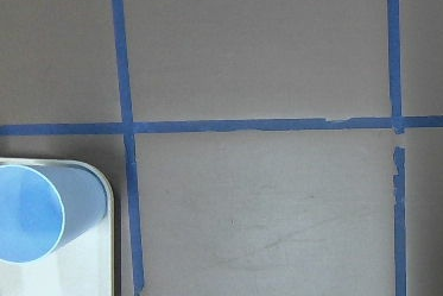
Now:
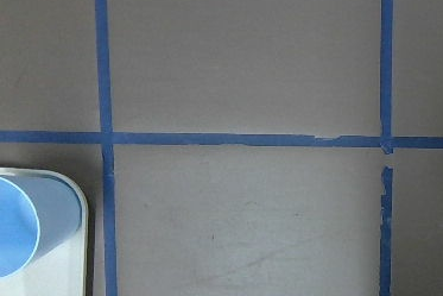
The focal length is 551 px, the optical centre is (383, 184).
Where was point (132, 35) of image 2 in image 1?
[148, 26]
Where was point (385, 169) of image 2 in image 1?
[397, 149]
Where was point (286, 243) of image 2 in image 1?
[302, 224]
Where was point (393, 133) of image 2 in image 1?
[404, 113]
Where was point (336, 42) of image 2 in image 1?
[344, 24]
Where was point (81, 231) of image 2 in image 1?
[107, 217]
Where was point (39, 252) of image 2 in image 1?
[67, 237]
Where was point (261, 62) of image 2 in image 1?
[272, 47]
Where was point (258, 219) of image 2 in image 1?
[274, 202]
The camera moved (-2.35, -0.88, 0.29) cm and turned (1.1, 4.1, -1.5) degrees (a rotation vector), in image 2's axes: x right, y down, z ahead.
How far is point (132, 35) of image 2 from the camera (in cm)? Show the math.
In image 1: (148, 26)
Lens distortion: small
Without the rotation = (148, 26) rotated by (-1.1, -4.1, 1.5) degrees = (106, 25)
Shift in x = 106 − 132 = -26 px
Pixels from centre = 106 − 383 = -277 px
Depth = (focal length × move right − pixels from centre × move ahead) ÷ shift = (551 × (-2.35) − (-277) × 0.29) ÷ (-26) = (-1294.85 − (-80.33)) ÷ (-26) = -1214.52 ÷ (-26) = 46.7 cm
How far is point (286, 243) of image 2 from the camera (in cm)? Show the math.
In image 1: (302, 224)
Lens distortion: small
Without the rotation = (302, 224) rotated by (-1.1, -4.1, 1.5) degrees = (260, 233)
Shift in x = 260 − 286 = -26 px
Pixels from centre = 260 − 383 = -123 px
Depth = (focal length × move right − pixels from centre × move ahead) ÷ shift = (551 × (-2.35) − (-123) × 0.29) ÷ (-26) = (-1294.85 − (-35.67)) ÷ (-26) = -1259.18 ÷ (-26) = 48.4 cm
